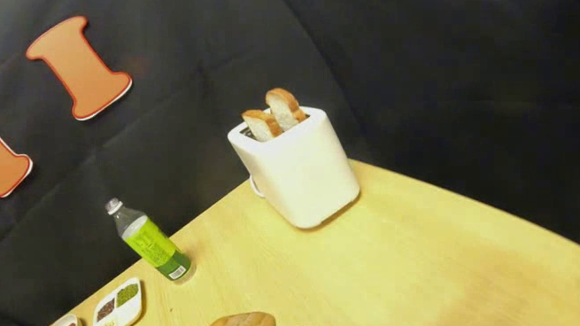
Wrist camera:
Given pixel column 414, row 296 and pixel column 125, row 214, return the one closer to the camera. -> pixel column 414, row 296
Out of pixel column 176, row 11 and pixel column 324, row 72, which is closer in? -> pixel column 176, row 11
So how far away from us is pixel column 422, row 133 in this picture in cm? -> approx. 68.8 centimetres
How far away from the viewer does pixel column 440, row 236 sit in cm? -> approx. 30.3 centimetres
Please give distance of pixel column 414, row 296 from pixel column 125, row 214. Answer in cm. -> approx. 44.0 centimetres
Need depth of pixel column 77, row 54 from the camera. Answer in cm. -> approx. 47.5 centimetres
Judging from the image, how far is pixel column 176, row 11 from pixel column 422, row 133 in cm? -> approx. 69.7 centimetres
